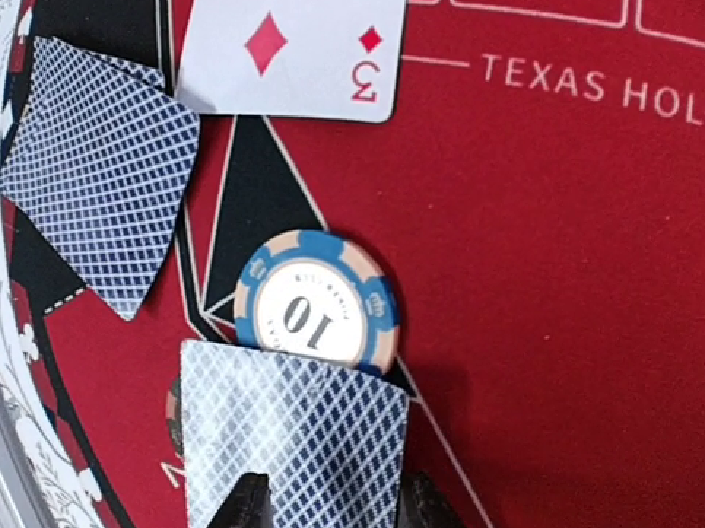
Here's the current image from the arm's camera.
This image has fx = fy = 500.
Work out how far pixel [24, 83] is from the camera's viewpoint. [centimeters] It's roughly 15.8 cm from the lens.
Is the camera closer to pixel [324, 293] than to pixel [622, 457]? no
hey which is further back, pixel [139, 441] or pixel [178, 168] Pixel [139, 441] is the more distant one.
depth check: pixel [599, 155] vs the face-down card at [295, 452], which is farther The face-down card at [295, 452] is the farther one.
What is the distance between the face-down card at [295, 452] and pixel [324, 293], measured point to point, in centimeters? Close to 3.9 cm.
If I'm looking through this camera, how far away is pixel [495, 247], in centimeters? 8.9 cm or so.
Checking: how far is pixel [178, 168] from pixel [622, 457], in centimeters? Approximately 11.8 cm.
